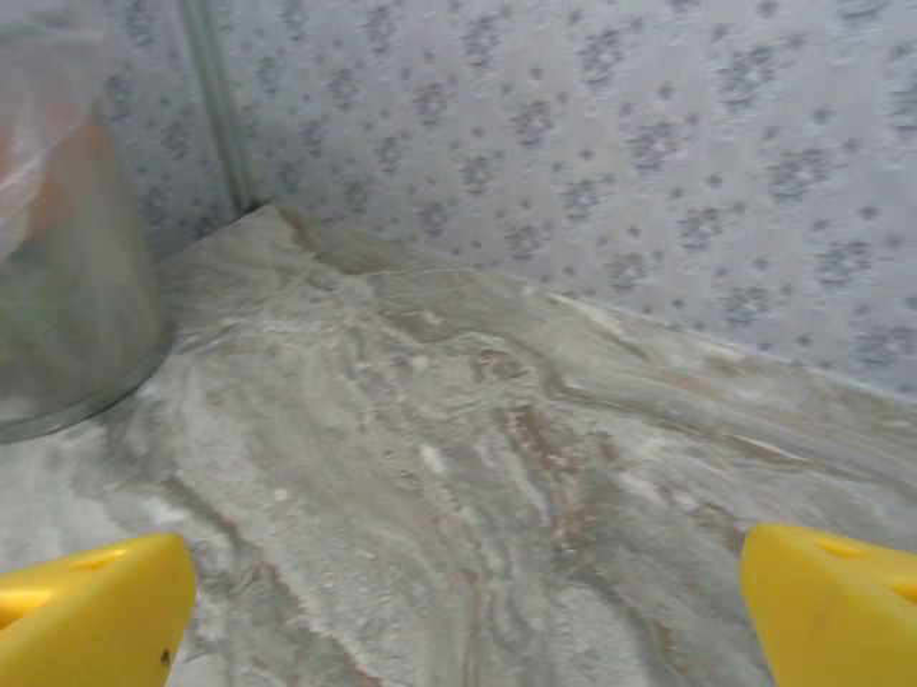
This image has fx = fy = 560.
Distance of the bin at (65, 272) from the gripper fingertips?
roughly 43.0 centimeters
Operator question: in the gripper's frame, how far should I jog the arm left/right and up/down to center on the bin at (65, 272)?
left by 28.6 centimeters / down by 5.2 centimeters
